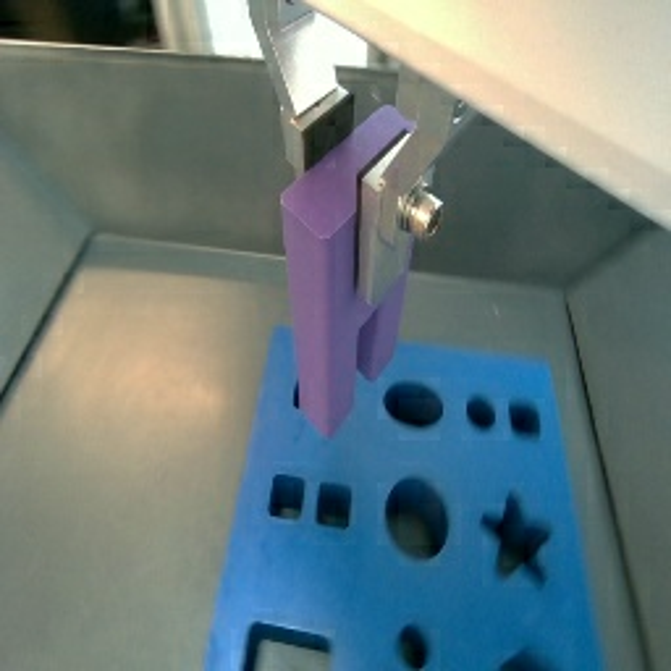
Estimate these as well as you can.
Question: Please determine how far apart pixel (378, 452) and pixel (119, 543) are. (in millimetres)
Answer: 208 millimetres.

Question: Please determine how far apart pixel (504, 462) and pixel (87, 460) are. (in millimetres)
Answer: 338 millimetres.

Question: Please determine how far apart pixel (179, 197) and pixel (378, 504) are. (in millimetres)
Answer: 322 millimetres.

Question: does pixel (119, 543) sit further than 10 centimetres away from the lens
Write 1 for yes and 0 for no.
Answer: 1

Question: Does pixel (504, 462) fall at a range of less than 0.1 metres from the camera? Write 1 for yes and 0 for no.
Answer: 0

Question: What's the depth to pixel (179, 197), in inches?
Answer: 17.3 inches.

